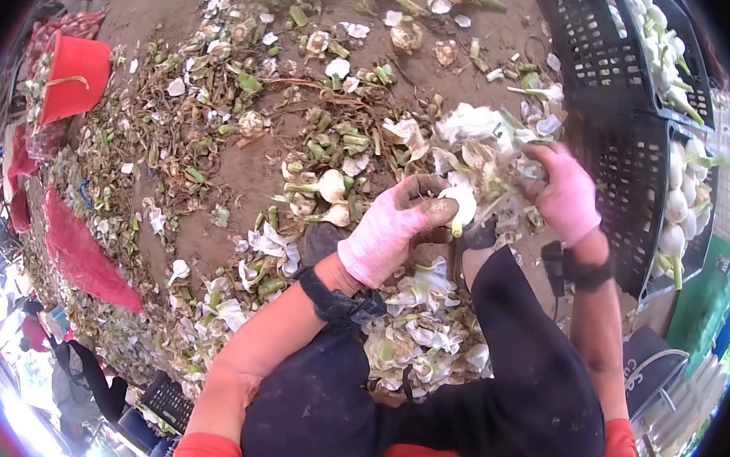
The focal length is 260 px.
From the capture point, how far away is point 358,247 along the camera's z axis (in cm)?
24.2

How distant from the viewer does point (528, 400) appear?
0.542 feet

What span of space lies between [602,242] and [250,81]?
1.871ft

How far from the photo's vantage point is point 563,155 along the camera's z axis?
0.230m

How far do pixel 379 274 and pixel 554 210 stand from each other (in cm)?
20.8

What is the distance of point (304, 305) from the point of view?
24.6 cm

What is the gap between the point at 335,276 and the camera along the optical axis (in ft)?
0.819

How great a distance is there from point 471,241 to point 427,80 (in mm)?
271

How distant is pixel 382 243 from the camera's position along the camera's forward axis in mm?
233

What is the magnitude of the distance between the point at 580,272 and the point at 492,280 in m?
0.123

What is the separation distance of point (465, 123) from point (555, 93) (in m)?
0.256

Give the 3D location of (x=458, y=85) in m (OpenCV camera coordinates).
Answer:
(0.156, -0.238, 0.368)

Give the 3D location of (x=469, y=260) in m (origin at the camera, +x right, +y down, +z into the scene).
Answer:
(0.175, 0.052, 0.409)

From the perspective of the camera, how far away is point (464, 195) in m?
0.237

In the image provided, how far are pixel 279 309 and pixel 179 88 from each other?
0.465 meters

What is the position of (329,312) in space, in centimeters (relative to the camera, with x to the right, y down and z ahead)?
(-3.6, 8.5, 25.3)

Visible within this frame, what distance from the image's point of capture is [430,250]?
47.9 cm

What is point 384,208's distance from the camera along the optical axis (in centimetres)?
25.0
